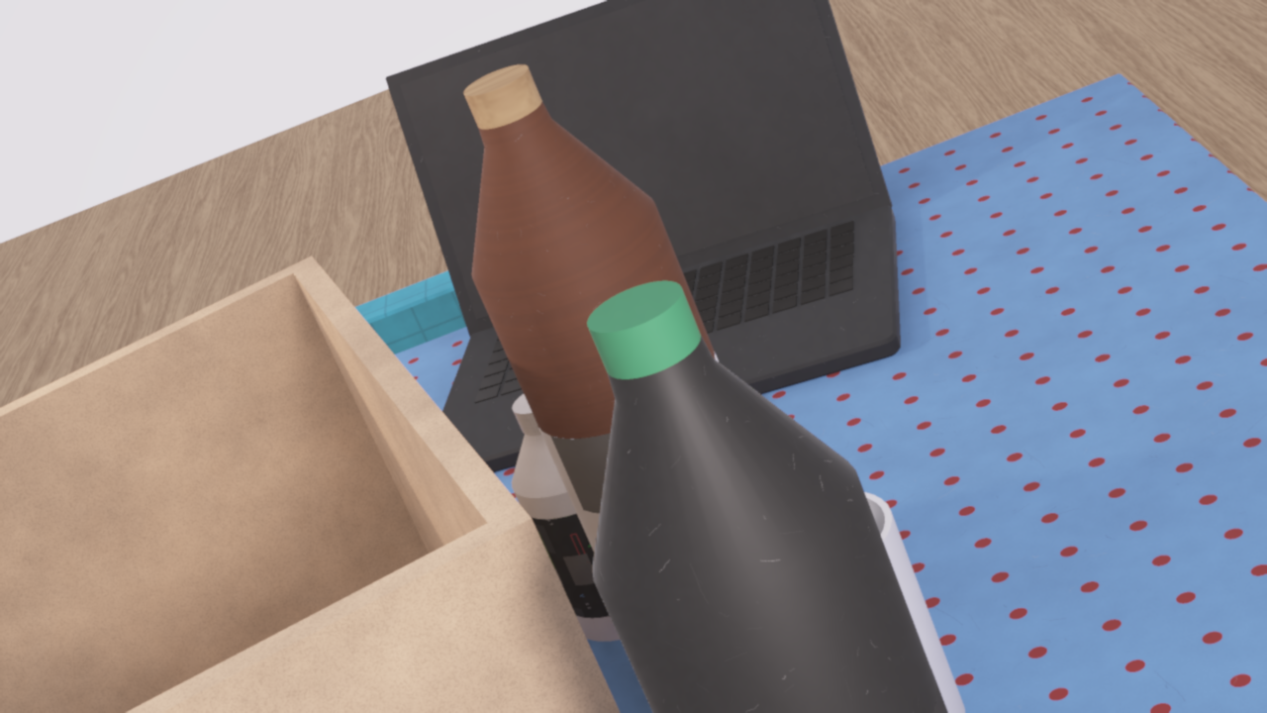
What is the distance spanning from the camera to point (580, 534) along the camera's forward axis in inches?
41.14

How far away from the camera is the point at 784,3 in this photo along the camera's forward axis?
1417 millimetres

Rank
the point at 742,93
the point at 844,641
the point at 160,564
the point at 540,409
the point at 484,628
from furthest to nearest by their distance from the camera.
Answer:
the point at 742,93, the point at 160,564, the point at 540,409, the point at 484,628, the point at 844,641

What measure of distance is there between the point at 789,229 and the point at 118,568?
0.554 meters

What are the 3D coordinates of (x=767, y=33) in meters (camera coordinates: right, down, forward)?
(0.092, -0.221, 1.422)

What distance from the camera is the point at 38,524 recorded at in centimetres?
106.3

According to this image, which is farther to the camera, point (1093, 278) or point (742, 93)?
point (742, 93)

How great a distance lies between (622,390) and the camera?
61.3 centimetres

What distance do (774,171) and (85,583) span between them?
57.5cm

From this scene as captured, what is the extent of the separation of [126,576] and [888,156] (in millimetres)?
2626

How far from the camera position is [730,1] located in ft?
4.672

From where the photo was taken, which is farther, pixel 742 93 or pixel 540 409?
pixel 742 93

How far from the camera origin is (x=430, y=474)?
0.871 metres

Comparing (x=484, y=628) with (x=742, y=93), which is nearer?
(x=484, y=628)

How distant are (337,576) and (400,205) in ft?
10.803

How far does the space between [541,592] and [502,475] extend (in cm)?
56.5

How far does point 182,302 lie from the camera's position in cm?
433.6

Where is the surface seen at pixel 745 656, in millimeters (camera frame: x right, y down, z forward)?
(33, 88, 612)

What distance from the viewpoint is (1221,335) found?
1.119 m

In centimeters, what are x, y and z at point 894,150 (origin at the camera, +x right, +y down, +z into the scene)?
(45.0, -35.6, 359.4)

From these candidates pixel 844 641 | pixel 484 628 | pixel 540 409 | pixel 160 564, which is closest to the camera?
pixel 844 641

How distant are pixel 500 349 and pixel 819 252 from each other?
0.233 meters

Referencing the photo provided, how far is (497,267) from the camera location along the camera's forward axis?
902 millimetres
